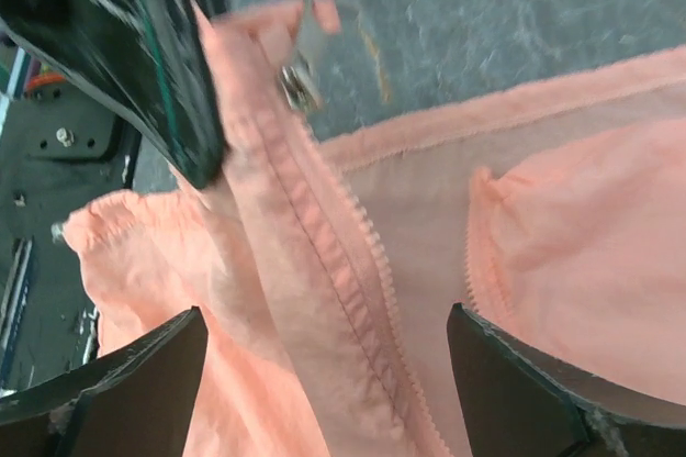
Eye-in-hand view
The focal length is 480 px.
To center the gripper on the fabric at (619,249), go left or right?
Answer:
Right.
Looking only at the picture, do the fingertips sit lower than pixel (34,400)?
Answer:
No.
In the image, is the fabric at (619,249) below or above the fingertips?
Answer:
Above.
